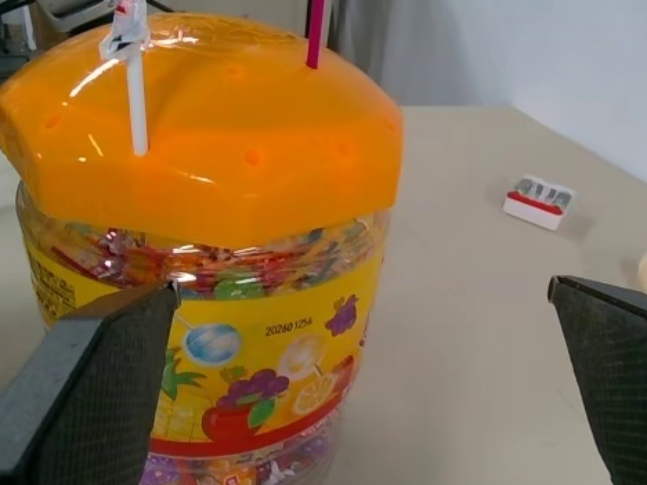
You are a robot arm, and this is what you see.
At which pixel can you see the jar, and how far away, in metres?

[214, 340], 0.173 m

